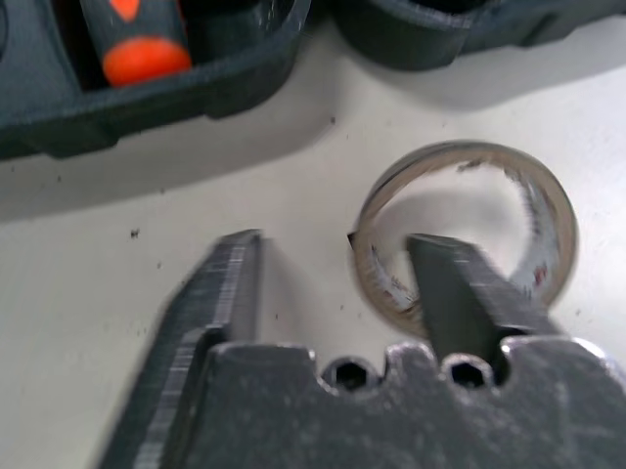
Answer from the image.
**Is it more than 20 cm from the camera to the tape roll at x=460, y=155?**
No.

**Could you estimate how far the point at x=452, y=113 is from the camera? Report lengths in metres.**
0.128

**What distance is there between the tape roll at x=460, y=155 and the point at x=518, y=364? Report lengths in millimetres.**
62

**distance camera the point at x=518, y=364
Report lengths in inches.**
2.2

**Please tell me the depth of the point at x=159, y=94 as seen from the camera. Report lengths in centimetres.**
9.0

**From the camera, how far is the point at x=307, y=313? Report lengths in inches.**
4.4

